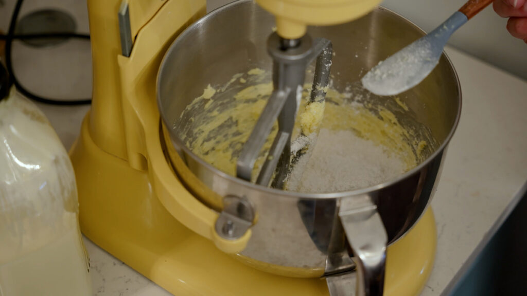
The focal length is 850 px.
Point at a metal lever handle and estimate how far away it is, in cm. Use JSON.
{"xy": [366, 242], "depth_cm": 55.7}
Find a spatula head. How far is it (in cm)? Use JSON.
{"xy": [411, 61], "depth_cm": 61.0}
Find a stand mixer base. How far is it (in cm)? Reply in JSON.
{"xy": [196, 255], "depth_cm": 68.4}
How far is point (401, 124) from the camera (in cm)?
73.5
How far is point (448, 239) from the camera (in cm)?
73.6
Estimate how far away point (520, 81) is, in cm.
86.4
